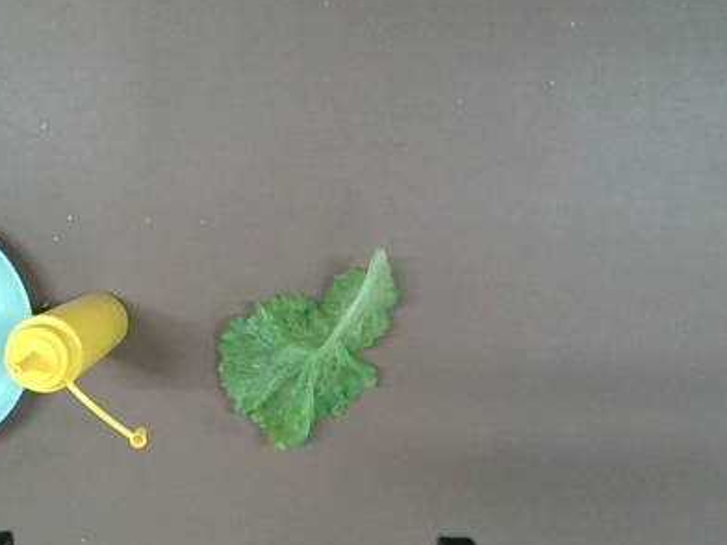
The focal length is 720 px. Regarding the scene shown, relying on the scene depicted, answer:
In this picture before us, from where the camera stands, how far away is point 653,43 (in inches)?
22.77

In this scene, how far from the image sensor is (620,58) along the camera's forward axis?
57.7cm

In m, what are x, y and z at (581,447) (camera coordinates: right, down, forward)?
(0.176, 0.144, 0.605)

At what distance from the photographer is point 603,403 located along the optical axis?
604 mm

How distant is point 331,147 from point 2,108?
0.25 m

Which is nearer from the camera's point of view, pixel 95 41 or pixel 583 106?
pixel 95 41

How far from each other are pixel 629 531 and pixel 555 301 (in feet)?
0.68

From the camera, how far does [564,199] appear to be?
0.58m

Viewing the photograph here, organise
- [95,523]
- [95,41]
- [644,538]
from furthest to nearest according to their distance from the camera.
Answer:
1. [644,538]
2. [95,523]
3. [95,41]

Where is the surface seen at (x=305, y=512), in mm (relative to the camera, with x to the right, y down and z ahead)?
(-49, 198, 585)

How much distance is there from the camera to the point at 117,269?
1.797ft

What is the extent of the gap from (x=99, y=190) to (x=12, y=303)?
111 mm

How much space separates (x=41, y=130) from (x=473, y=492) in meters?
0.45

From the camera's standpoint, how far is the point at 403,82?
55.9 cm

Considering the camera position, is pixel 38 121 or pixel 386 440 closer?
pixel 38 121

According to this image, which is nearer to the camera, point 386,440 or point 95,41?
point 95,41

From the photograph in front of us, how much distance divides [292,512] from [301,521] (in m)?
0.01

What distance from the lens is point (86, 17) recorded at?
52.6 cm

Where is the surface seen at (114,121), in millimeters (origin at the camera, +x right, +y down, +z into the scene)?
(-192, -116, 536)

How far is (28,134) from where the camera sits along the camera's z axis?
529mm

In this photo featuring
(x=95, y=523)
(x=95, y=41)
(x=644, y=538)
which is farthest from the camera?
(x=644, y=538)

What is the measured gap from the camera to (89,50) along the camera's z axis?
0.53 metres

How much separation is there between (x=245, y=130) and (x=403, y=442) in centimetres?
27.9
